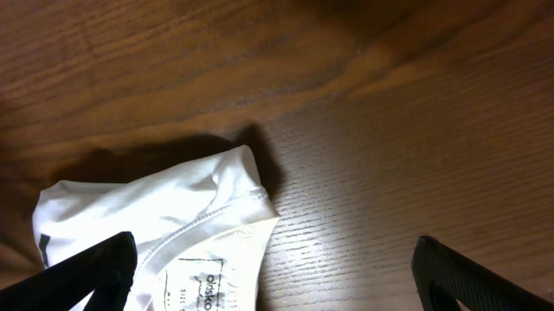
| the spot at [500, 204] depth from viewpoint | 7.6 in. |
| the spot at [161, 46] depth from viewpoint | 7.8 in. |
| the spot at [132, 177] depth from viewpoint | 9.0 in. |
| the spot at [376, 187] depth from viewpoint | 8.0 in. |
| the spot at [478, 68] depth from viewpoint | 6.9 in. |
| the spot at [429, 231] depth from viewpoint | 8.1 in. |
